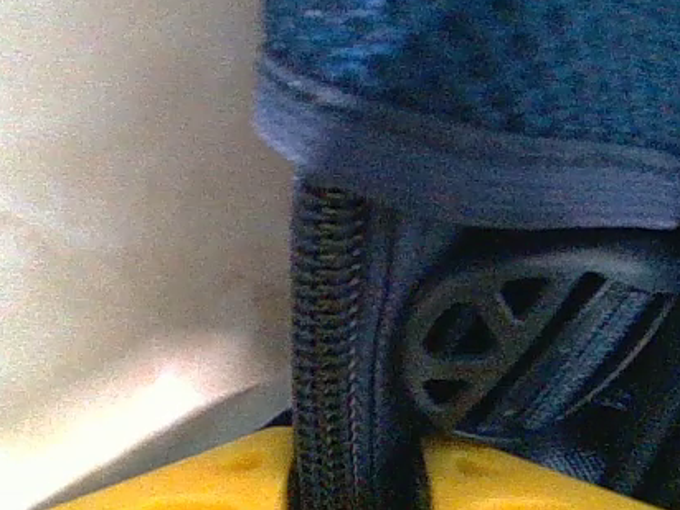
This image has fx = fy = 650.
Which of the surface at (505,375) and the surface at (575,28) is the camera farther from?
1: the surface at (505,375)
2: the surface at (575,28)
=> 1: the surface at (505,375)
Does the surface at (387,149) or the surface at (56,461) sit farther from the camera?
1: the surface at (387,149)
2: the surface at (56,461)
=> 2: the surface at (56,461)
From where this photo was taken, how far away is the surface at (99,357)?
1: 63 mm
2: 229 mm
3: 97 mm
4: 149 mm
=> 3: 97 mm
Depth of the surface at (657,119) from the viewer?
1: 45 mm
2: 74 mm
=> 2: 74 mm
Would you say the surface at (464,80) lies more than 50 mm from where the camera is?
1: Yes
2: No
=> 1: Yes
